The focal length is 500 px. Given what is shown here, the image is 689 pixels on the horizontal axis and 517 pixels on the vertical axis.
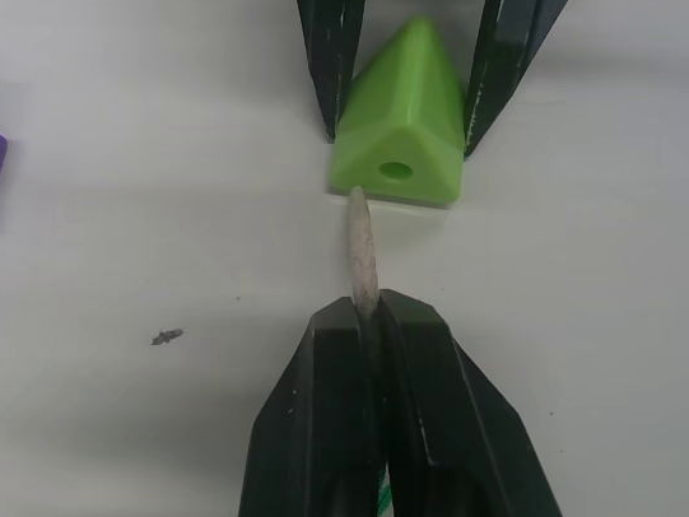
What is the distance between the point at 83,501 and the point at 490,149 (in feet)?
0.40

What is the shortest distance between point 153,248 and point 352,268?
0.05 meters

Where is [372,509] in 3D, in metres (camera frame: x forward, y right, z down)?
(0.060, 0.003, 0.030)

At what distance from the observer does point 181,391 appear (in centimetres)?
10.8

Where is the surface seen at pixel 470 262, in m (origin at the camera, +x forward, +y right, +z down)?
(0.116, 0.028, 0.001)

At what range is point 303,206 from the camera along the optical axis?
12.2 cm

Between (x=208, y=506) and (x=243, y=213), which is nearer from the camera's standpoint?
(x=208, y=506)

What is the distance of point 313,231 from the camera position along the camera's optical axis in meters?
0.12

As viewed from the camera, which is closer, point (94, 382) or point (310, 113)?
point (94, 382)

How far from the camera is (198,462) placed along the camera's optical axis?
103 mm

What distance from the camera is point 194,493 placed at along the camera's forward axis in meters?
0.10

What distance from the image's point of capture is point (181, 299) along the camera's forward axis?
4.54 inches

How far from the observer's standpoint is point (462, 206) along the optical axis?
121 millimetres

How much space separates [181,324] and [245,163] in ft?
0.14

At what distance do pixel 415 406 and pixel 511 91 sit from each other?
0.262 feet

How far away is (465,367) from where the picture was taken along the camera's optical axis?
0.234ft

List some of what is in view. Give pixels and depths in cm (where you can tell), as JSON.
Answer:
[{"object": "lace", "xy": [361, 246]}, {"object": "lime green block", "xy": [401, 134], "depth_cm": 10.3}]

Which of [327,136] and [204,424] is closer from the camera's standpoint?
[204,424]
